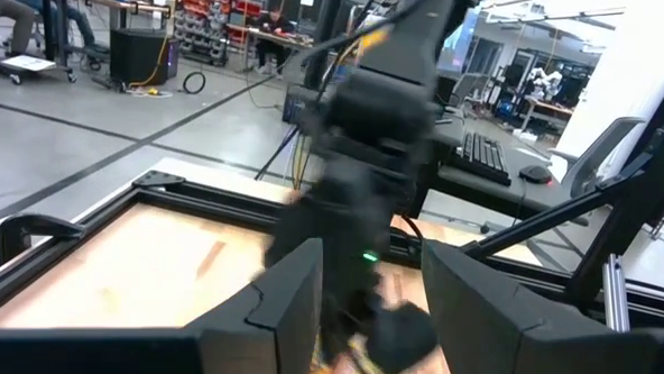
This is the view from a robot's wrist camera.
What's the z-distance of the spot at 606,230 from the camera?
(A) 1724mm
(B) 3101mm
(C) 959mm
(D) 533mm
D

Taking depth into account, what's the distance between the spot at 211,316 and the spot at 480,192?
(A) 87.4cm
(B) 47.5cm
A

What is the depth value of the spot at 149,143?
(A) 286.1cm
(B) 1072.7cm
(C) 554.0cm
A

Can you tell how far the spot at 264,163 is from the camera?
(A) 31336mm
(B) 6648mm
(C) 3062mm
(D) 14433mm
C

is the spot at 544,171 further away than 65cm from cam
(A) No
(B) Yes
B

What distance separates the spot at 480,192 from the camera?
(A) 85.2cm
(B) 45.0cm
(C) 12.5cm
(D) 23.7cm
A

